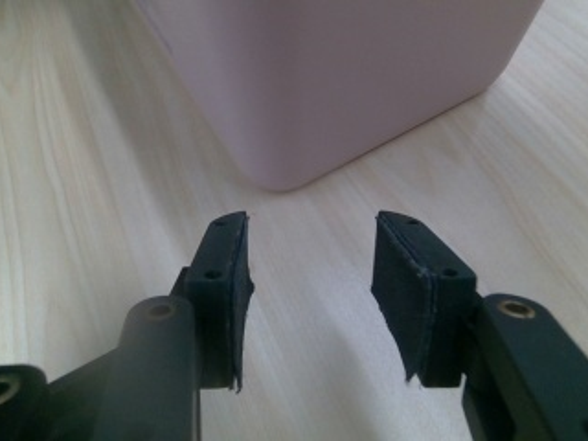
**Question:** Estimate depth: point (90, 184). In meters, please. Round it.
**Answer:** It's roughly 0.19 meters from the lens.

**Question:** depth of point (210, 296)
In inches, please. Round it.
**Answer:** It's roughly 3 inches from the lens.

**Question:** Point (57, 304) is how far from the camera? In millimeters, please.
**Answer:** Roughly 160 millimeters.

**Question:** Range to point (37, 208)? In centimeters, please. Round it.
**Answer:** The depth is 18 centimeters.

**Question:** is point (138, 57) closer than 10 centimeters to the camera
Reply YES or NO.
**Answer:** NO.

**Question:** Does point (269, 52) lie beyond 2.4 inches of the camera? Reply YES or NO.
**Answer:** YES.

